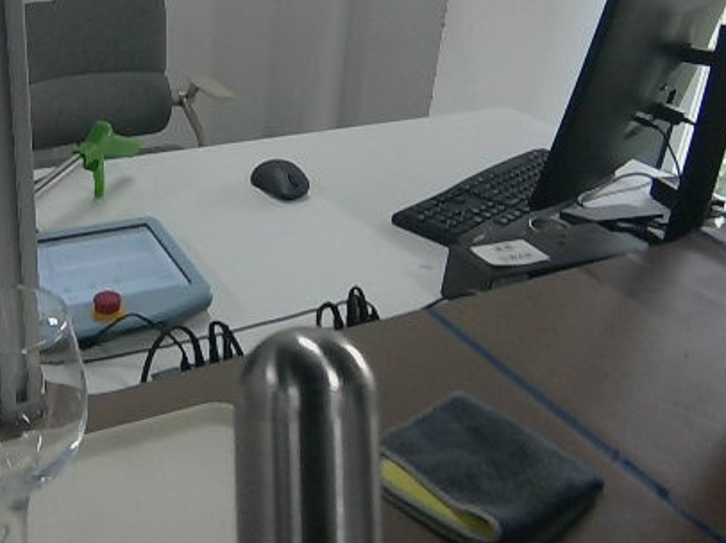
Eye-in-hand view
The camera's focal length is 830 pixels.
1. If the grey cloth @ (490, 468) were knocked straight sideways toward the closer of the photo's left and right edges, which edge would it head for, right or left?
a: left
b: right
b
2. Stitching this image onto the left end of a panorama, would the white tray @ (140, 508) sit nearer the stitch line than the far edge?
a: no
b: yes
a
